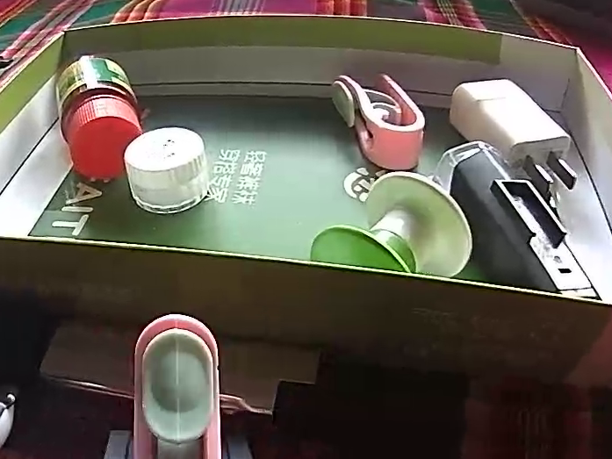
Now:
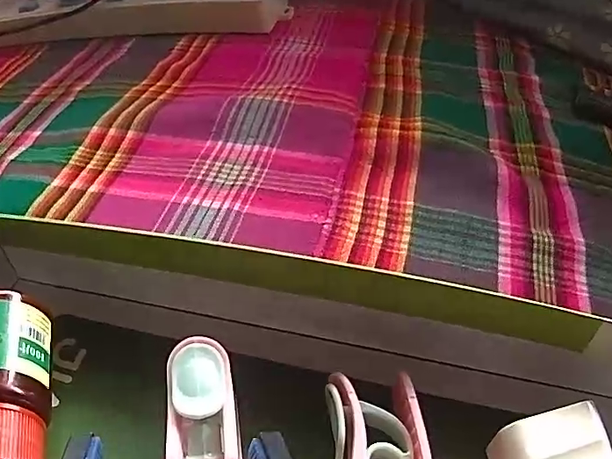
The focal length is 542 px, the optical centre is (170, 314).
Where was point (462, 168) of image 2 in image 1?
[399, 12]
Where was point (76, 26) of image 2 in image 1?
out of view
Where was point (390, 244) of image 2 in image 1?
hidden
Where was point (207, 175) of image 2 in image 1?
hidden
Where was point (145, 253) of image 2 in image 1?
[193, 33]
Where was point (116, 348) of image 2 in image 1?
[174, 105]
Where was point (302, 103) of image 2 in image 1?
out of view
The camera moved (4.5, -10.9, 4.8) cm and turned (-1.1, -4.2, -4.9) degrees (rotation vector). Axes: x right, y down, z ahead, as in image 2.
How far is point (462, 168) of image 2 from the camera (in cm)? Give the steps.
In image 1: (399, 12)
Lens distortion: too large to triangulate
Estimated depth ≈ 20.6 cm
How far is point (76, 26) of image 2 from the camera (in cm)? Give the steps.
In image 1: out of view, so can't triangulate
Estimated depth ≈ 36.0 cm
